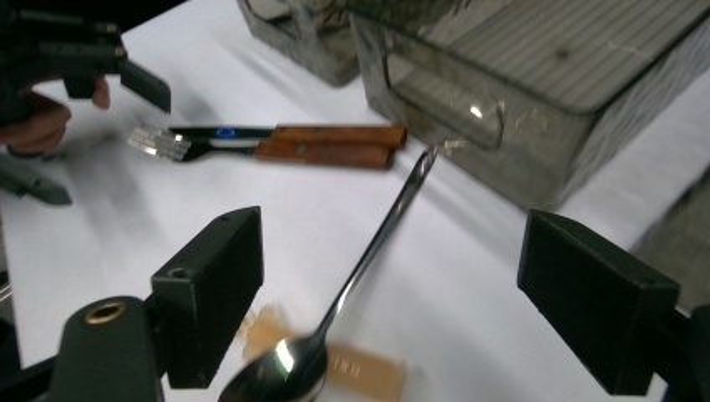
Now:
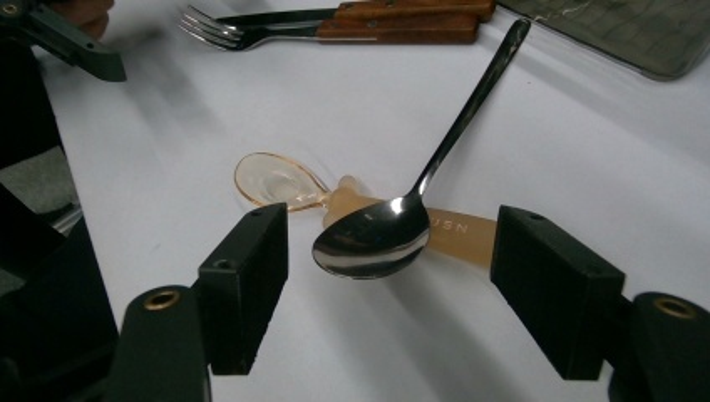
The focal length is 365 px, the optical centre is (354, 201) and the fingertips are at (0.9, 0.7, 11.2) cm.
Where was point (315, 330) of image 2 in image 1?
out of view
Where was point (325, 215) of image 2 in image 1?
[246, 344]
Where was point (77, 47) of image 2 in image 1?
[25, 185]
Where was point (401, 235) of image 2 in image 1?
[288, 392]
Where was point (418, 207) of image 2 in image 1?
[317, 352]
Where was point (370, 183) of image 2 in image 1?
[290, 308]
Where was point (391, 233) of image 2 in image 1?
[277, 392]
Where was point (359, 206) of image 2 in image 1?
[270, 344]
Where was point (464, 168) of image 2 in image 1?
[371, 297]
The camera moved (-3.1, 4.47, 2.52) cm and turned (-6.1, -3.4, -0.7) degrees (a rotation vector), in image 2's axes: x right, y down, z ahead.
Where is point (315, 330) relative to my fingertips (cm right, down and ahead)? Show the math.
In image 1: out of view, so can't triangulate
Depth ≈ 14.7 cm
Right of the camera = (x - centre x) * depth / focal length = (315 - 354) * 14.7 / 365 = -1.6 cm
Down from the camera = (y - centre y) * depth / focal length = (330 - 201) * 14.7 / 365 = 5.2 cm
Offset = (right, down, depth) - fingertips = (-1.6, 5.2, 14.7) - (0.9, 0.7, 11.2) = (-2.5, 4.5, 3.5) cm
If I closed now, would that point be between the fingertips? no
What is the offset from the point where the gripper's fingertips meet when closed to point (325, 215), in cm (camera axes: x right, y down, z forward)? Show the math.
In image 1: (246, 344)
Lens distortion: small
With the camera's turn undone = (246, 344) rotated by (6.1, 3.4, 0.7) degrees = (271, 298)
Shift in y = 298 - 215 = 83 px
Pixels from centre = 298 - 201 = 97 px
Depth = (focal length * move down - pixels from centre * move ahead) / shift = (365 * 4.47 - 97 * 2.52) / 83 = (1631.55 - 244.44) / 83 = 1387.11 / 83 = 16.7 cm
Right of the camera = (x - centre x) * depth / focal length = (325 - 354) * 16.7 / 365 = -1.3 cm
Down from the camera = (y - centre y) * depth / focal length = (215 - 201) * 16.7 / 365 = 0.6 cm
Offset = (right, down, depth) - fingertips = (-1.3, 0.6, 16.7) - (0.9, 0.7, 11.2) = (-2.2, -0.1, 5.5) cm
If I closed now, would that point be between the fingertips? no
